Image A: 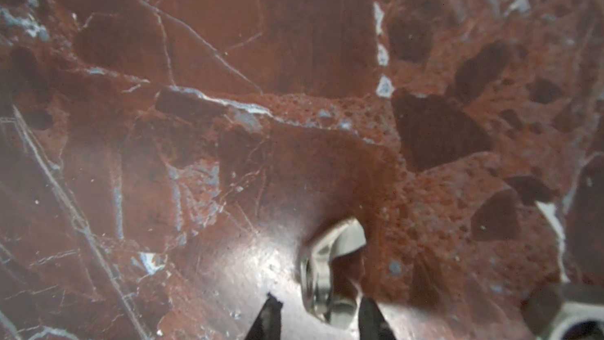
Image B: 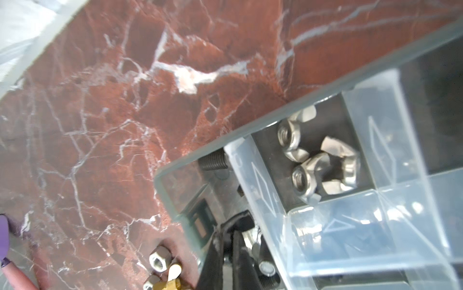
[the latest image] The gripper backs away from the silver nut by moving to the right.
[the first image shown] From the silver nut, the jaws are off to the left as seen in the photo.
